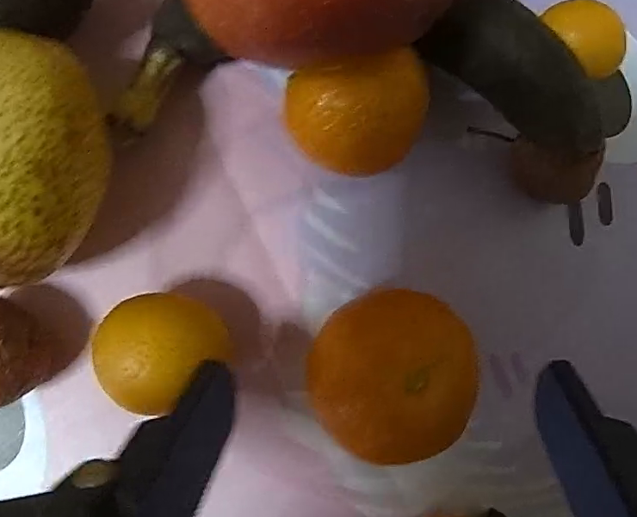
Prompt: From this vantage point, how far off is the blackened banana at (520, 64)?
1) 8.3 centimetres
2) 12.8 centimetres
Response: 2)

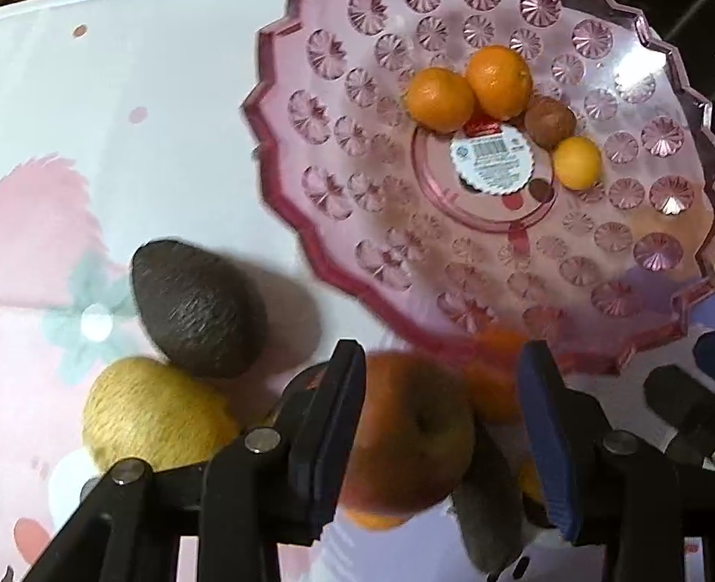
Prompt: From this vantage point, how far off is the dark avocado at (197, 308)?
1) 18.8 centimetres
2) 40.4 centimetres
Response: 1)

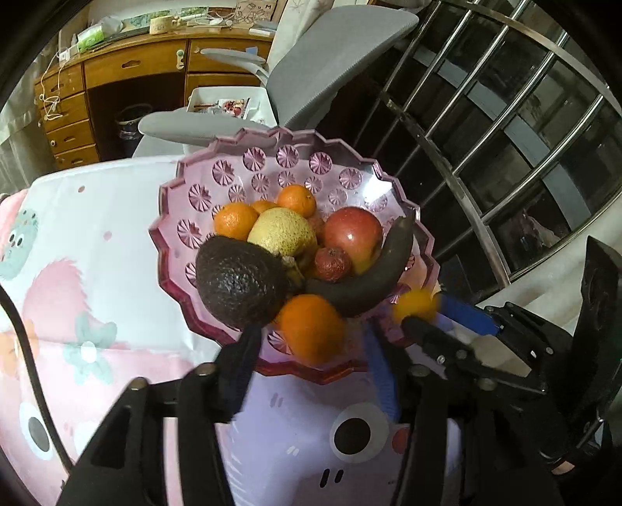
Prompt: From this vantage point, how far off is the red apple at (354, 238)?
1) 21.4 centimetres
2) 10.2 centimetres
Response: 1)

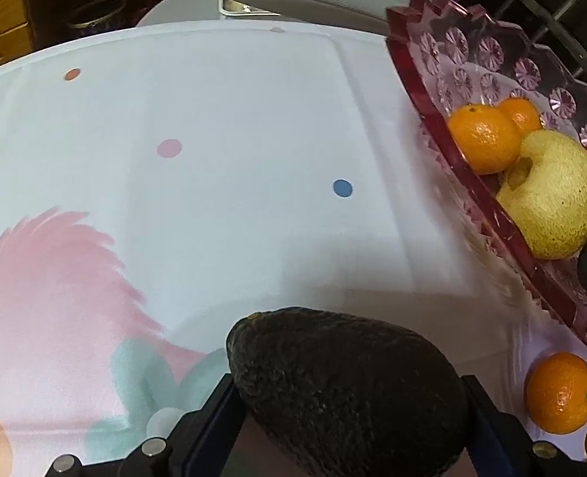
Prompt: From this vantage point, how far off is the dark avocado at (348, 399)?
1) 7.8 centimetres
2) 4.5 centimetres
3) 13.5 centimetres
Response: 1)

